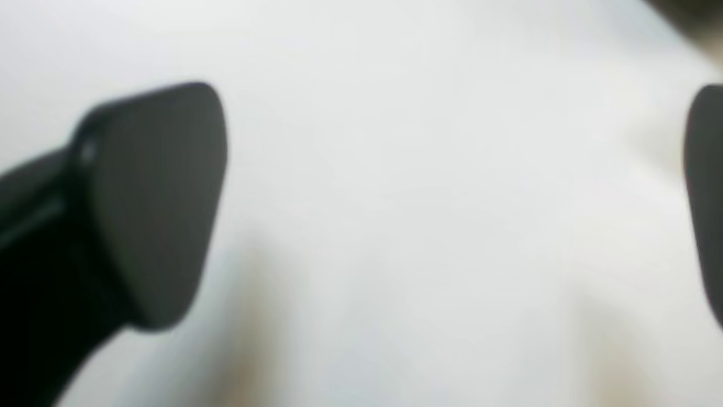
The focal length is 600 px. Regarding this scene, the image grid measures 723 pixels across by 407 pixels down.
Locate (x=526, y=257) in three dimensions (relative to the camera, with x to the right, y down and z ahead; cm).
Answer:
(5.5, 1.8, 19.3)

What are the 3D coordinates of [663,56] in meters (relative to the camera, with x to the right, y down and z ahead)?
(0.109, -0.053, 0.198)

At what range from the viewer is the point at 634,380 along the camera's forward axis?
20.2cm

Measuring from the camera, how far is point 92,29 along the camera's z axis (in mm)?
167

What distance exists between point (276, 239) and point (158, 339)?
0.039 m

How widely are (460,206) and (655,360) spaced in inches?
3.65

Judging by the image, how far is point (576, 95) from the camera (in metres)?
0.193

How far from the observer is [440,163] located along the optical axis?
0.609 ft

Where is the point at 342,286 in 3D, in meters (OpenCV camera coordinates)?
(-0.005, 0.024, 0.181)

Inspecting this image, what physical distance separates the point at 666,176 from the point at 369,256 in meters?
0.111

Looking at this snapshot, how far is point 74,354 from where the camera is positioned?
7.9cm

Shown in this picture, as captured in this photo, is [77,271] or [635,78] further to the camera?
[635,78]

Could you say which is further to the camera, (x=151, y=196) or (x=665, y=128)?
(x=665, y=128)

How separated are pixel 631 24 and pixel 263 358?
162 mm

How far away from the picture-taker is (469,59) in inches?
7.31

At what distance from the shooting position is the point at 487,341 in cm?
19.1

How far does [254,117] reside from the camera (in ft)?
0.575

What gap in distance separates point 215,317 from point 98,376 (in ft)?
0.102

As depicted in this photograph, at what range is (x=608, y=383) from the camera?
200mm

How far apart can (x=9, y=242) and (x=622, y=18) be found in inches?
7.57
